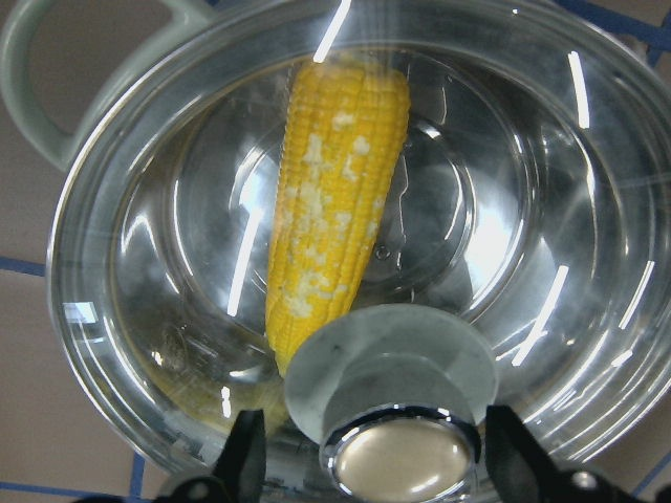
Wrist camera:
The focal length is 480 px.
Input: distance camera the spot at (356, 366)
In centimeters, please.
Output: 14.3
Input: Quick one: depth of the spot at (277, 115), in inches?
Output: 9.5
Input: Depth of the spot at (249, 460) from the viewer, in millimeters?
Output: 122
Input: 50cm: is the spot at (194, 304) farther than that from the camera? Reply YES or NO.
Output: NO.
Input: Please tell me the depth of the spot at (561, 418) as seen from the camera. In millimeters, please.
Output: 226
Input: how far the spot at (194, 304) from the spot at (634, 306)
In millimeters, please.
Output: 215
